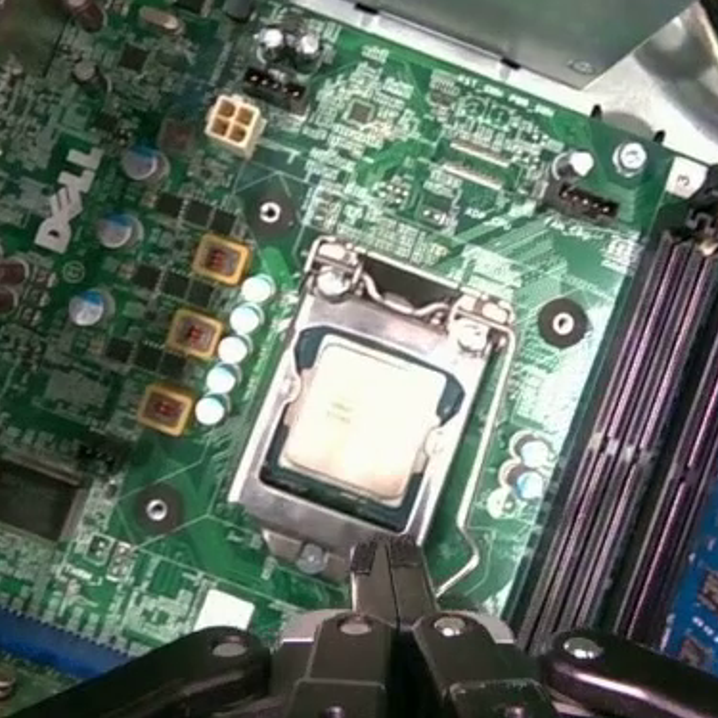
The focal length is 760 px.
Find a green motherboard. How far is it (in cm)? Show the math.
Pixel: (48, 475)
Edges: (118, 650), (350, 27)
Apparent size = √((350 - 118)² + (650 - 27)²) = 665 px
True size ≈ 15.9 cm
Depth = focal length · true size / apparent size = 760 · 15.9 / 665 = 18.2 cm
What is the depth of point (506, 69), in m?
0.193
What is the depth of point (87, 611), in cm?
17.8
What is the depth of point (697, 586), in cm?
16.7
